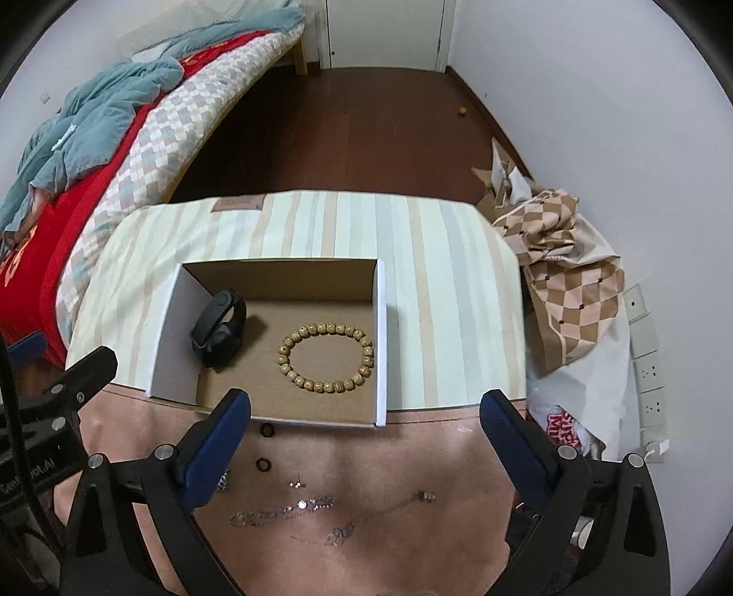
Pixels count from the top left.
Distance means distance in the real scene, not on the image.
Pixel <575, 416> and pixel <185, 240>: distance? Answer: Taking depth into account, pixel <575, 416> and pixel <185, 240> are 77.2 centimetres apart.
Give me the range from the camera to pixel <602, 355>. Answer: From where the picture was taken, pixel <602, 355> is about 49.2 centimetres away.
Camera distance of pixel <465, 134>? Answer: The depth of pixel <465, 134> is 112.4 centimetres.
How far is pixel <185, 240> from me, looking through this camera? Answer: The z-distance from the camera to pixel <185, 240> is 29.9 centimetres.
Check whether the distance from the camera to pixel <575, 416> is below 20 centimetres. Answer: nope
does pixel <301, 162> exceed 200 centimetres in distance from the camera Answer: nope
